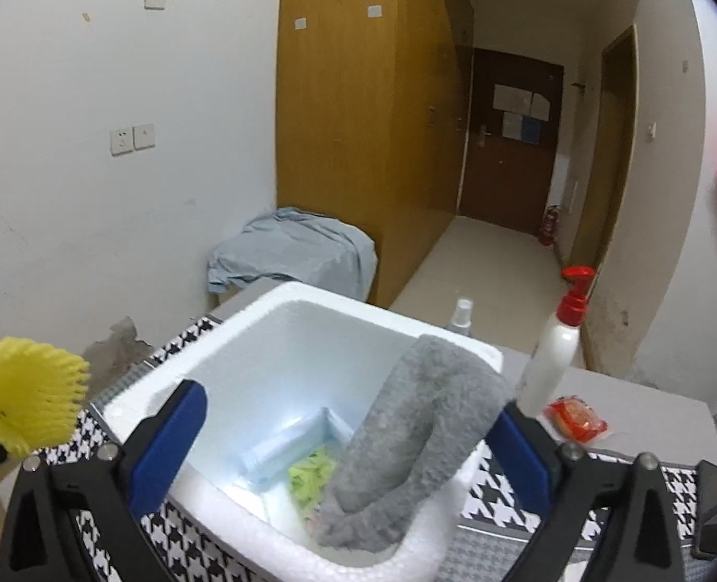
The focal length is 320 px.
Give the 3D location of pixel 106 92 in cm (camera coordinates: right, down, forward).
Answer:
(-75.2, -61.1, 59.9)

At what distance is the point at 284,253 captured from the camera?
1.22 meters

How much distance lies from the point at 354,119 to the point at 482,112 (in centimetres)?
261.0

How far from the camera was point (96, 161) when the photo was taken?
671 millimetres

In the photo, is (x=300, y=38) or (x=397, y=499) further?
(x=300, y=38)

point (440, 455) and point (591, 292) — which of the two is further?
point (591, 292)

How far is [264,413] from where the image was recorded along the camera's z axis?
238mm

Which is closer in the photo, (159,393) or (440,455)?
(440,455)

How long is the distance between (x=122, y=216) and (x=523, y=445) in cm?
115.2

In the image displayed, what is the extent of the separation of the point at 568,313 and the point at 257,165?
1.43 meters

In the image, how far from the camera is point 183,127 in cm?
92.6

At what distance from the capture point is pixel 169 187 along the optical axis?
0.97m

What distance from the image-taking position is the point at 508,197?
331.3 cm

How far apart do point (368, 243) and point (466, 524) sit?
1.23 meters

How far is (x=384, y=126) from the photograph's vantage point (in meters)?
1.18

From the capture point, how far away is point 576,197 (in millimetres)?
2381

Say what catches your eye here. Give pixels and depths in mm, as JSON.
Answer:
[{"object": "houndstooth cloth", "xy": [495, 489], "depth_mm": 253}, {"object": "red packet", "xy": [576, 419], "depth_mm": 297}, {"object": "small spray bottle", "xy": [461, 314], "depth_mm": 312}, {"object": "blue pack", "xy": [286, 447], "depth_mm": 234}, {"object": "box", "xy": [244, 333], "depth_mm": 200}, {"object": "red pump", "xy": [555, 348], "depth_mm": 248}]

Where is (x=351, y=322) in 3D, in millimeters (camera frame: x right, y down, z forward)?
(-5, 22, 224)
